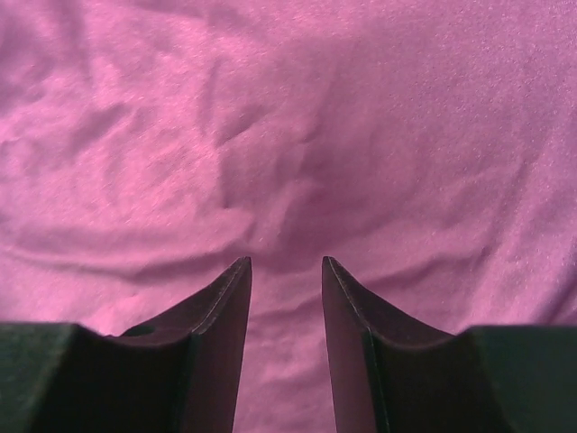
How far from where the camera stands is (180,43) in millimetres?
147

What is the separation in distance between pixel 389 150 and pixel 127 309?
0.570 feet

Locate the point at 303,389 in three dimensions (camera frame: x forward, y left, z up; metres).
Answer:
(0.216, -0.009, -0.103)

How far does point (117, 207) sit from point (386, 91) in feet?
0.468

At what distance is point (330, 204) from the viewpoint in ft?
0.544

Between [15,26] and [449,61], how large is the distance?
0.606 ft

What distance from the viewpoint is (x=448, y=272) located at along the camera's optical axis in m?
0.171

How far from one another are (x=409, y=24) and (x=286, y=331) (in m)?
0.160

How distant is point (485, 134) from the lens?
14.4 centimetres

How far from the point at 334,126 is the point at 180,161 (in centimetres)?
7.4

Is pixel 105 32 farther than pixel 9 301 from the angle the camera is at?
No

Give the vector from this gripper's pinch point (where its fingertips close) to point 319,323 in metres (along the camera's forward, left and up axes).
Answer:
(0.045, -0.018, -0.037)

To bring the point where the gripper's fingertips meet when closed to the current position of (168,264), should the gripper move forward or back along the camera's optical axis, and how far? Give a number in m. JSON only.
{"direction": "forward", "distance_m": 0.044}

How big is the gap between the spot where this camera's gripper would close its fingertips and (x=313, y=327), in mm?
63

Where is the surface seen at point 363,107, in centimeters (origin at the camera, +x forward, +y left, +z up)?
(14.7, -3.1, 4.7)

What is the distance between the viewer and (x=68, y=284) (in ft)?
0.691

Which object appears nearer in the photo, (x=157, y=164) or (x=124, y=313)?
(x=157, y=164)

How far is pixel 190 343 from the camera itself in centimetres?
6.3

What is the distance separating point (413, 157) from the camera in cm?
15.2

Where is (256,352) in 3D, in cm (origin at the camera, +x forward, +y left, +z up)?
(21.0, 1.9, -7.8)

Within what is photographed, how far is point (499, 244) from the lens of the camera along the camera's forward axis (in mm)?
161

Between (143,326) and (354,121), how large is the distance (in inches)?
4.49

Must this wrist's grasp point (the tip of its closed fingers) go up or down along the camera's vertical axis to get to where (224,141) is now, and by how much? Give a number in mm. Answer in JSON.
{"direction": "up", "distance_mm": 55}

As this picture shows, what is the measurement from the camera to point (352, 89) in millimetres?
145

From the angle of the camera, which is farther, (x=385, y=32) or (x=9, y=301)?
(x=9, y=301)

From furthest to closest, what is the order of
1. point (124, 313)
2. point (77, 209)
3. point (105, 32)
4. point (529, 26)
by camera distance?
point (124, 313) > point (77, 209) > point (105, 32) > point (529, 26)

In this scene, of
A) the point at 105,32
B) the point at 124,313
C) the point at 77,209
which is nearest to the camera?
the point at 105,32
